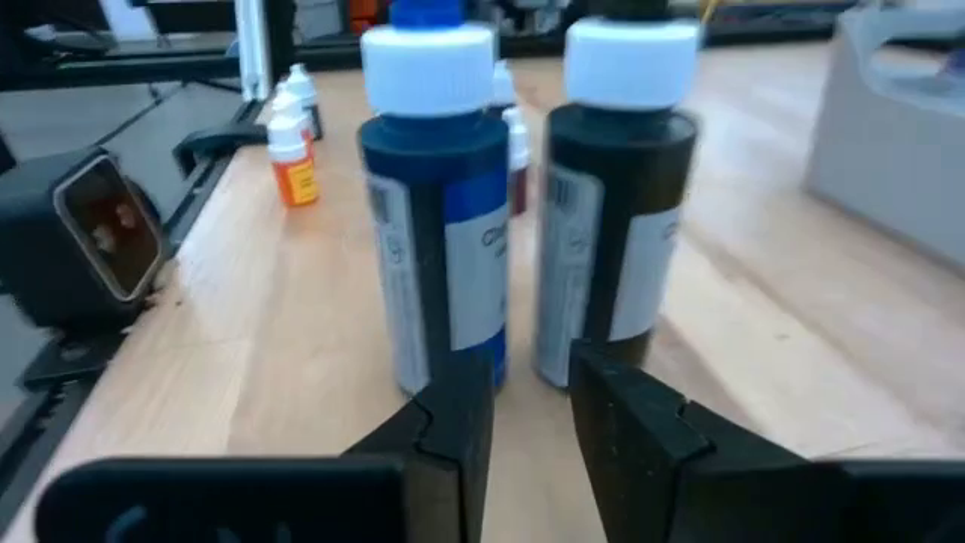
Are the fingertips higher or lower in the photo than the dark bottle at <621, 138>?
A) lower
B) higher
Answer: A) lower
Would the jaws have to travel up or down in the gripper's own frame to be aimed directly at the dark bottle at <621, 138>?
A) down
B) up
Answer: B) up
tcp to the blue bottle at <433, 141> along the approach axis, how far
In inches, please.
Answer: 0.3 inches.
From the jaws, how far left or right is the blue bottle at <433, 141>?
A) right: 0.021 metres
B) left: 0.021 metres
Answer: B) left: 0.021 metres
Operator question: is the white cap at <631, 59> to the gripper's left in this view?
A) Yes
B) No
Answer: B) No
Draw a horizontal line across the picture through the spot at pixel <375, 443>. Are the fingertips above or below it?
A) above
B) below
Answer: A) above
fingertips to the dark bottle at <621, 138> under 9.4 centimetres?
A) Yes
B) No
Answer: A) Yes
